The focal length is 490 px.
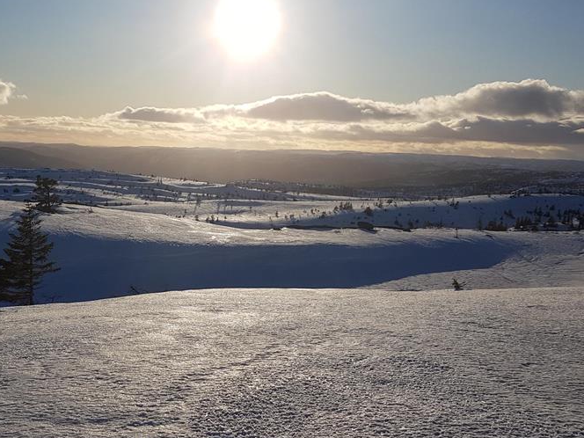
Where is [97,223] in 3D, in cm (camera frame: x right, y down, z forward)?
(-2685, 73, 6363)

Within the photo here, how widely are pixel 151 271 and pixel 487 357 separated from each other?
4679 cm

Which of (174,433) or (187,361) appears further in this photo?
(187,361)

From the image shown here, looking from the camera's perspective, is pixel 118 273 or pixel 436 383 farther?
pixel 118 273

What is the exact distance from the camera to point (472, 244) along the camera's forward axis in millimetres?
76845

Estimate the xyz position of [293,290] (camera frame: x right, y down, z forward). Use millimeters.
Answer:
(-52, 2337, 16081)

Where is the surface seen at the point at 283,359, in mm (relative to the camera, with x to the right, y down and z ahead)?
(-163, 2075, 7290)

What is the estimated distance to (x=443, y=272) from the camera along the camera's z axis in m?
62.7

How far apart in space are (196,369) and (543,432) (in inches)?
155

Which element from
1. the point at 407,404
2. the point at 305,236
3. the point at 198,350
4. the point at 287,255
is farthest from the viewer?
the point at 305,236

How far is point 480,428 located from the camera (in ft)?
17.6

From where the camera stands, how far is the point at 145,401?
17.8ft

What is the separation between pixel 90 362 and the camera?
678 cm

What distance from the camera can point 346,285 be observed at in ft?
179

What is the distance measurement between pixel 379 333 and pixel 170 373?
4153 millimetres

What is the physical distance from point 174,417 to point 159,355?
2.26m

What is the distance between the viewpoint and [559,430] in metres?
5.48

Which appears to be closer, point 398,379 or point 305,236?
point 398,379

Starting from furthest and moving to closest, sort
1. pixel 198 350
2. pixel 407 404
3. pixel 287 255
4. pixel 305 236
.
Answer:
1. pixel 305 236
2. pixel 287 255
3. pixel 198 350
4. pixel 407 404

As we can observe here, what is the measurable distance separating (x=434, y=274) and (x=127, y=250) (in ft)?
118

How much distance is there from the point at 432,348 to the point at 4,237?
5710cm

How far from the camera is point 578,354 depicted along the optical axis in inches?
327

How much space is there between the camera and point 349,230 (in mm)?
77655
